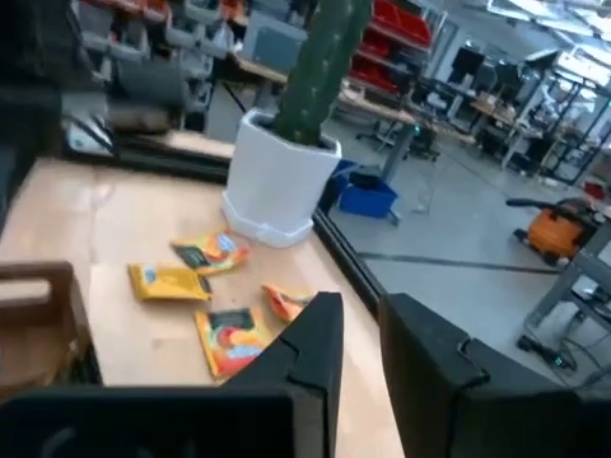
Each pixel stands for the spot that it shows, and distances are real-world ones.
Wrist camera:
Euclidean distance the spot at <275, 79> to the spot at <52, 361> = 2.04 m
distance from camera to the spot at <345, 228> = 2.70 m
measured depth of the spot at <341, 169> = 2.93 m
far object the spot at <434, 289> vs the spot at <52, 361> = the spot at <434, 289>
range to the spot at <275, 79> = 2.14 m
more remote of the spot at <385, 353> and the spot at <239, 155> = the spot at <239, 155>
